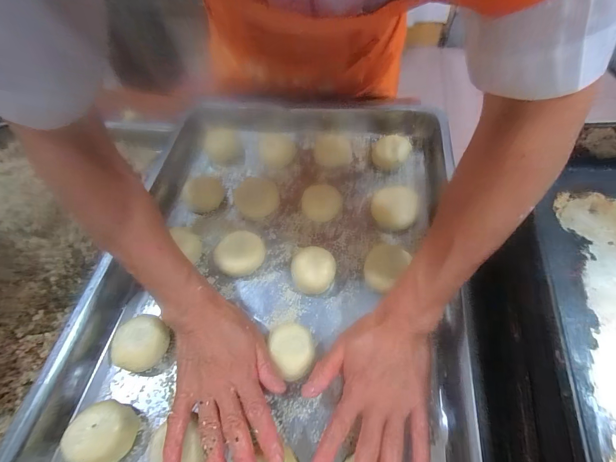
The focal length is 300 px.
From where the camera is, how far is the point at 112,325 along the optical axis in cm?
32.9

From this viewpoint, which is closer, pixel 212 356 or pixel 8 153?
pixel 212 356

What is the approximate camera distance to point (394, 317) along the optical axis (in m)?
0.283

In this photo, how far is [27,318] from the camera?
0.343 metres

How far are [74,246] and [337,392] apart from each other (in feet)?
1.275

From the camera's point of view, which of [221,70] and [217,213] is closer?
[217,213]

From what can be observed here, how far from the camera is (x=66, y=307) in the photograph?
371 millimetres

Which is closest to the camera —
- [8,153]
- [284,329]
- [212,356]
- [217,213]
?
[212,356]

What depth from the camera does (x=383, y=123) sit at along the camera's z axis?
0.481m

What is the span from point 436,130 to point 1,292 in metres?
0.572

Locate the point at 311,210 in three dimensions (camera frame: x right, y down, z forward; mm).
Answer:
(4, -27, 388)

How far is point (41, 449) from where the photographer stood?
26.2 cm

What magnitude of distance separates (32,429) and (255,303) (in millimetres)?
216

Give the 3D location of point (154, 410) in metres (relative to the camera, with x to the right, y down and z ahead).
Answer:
(-0.149, 0.174, 0.292)

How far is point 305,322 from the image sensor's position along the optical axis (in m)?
0.338

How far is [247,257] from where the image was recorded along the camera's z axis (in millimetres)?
363

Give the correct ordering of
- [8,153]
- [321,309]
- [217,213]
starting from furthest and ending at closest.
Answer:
[8,153]
[217,213]
[321,309]

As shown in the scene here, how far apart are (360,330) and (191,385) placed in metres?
0.161

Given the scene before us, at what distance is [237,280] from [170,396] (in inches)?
5.19

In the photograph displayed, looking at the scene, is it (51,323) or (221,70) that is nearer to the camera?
(51,323)

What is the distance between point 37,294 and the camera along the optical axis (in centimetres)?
35.3

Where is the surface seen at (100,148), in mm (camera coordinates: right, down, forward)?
(-194, -77, 283)

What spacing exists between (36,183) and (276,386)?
17.83 inches
